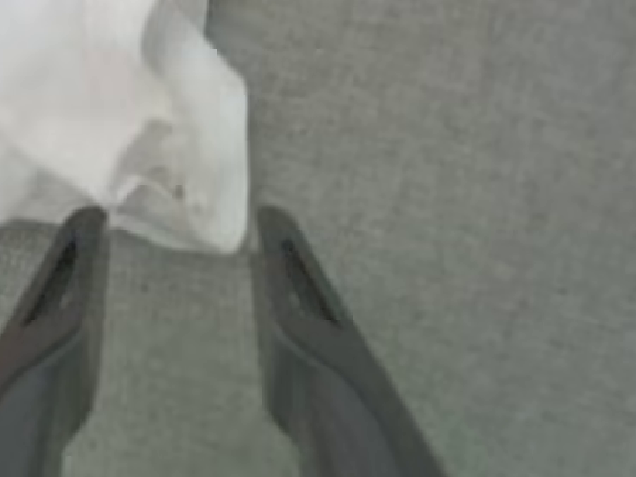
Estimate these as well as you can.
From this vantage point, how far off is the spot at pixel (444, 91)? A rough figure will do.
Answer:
The depth is 16 cm.
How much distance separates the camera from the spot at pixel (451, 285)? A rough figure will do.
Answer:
Roughly 16 cm.
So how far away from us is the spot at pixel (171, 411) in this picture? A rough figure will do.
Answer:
Somewhere near 15 cm.
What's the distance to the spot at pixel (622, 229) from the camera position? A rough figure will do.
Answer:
Looks like 16 cm.
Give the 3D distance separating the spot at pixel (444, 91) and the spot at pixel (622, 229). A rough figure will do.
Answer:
Straight line: 5 cm.
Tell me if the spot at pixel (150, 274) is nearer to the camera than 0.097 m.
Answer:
no
